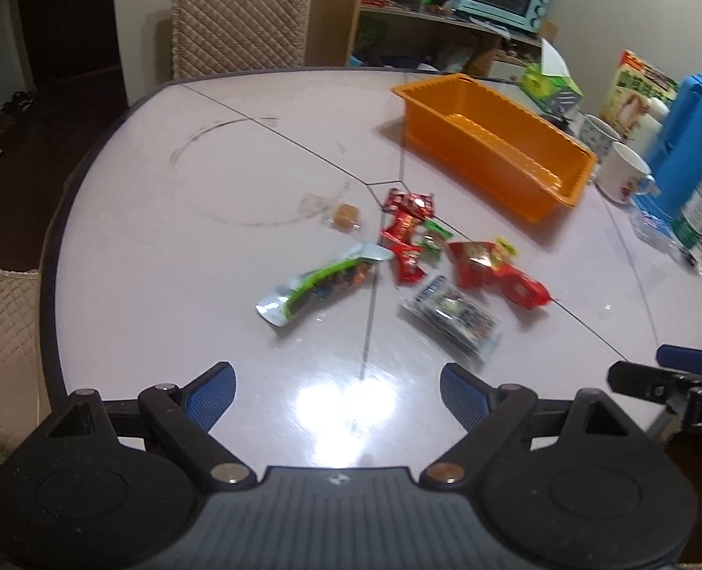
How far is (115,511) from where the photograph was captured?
0.043 m

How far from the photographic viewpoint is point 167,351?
259 mm

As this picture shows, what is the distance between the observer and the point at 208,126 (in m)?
0.439

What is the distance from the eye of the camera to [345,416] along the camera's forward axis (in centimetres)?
25.5

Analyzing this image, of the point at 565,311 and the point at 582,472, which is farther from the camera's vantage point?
the point at 565,311

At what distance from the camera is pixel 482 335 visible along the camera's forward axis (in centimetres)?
28.6

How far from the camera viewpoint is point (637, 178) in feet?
1.503

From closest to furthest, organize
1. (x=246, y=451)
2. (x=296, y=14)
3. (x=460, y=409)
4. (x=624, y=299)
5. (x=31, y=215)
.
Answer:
(x=460, y=409)
(x=246, y=451)
(x=624, y=299)
(x=296, y=14)
(x=31, y=215)

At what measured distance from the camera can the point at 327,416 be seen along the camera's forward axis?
25.4 cm

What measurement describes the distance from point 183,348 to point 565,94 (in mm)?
819

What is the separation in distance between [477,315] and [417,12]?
1.111 meters

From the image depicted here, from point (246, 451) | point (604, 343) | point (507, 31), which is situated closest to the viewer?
point (246, 451)

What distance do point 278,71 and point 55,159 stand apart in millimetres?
1697

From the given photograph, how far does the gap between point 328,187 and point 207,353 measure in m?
0.224

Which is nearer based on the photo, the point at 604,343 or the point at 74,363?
the point at 74,363

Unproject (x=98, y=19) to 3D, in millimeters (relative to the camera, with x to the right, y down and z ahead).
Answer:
(-1767, -1877, 1609)

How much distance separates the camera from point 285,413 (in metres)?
0.249

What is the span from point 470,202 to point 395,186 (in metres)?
0.096

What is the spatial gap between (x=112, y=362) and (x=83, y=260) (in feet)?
0.393

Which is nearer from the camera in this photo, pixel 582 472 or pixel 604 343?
pixel 582 472

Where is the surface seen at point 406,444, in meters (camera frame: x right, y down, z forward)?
(0.041, 0.116, 0.249)

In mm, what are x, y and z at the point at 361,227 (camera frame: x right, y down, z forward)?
(11, -58, 368)

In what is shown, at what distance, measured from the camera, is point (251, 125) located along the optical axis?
449 millimetres
